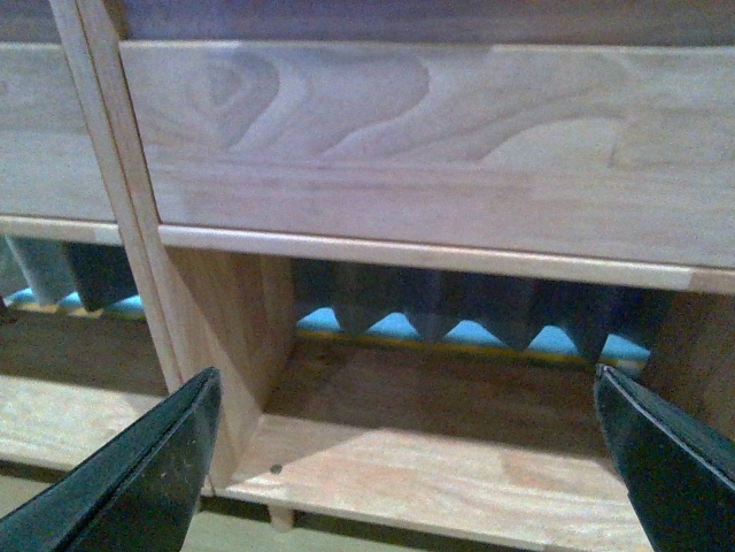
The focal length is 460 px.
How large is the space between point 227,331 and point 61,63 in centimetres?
28.5

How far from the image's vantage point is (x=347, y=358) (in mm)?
782

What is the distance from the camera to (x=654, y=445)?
0.08m

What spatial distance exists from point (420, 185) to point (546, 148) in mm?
83

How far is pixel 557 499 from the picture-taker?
545mm

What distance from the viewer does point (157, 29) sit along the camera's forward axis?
312 millimetres

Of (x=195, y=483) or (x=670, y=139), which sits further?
(x=670, y=139)

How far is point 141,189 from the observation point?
0.36 meters

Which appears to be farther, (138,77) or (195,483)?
(138,77)

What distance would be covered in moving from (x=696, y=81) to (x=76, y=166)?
437 millimetres

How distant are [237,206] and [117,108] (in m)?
0.11

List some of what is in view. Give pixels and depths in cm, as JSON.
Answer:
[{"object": "upright post", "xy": [128, 206], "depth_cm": 36.8}]

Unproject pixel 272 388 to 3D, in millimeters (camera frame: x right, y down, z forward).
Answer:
(-142, 160, 684)

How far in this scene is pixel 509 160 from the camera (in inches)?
11.66

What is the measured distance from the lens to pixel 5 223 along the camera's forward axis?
1.325ft

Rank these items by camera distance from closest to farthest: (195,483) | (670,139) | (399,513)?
(195,483)
(670,139)
(399,513)

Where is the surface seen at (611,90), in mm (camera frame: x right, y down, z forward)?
(143, -112, 266)

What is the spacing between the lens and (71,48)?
0.998 ft
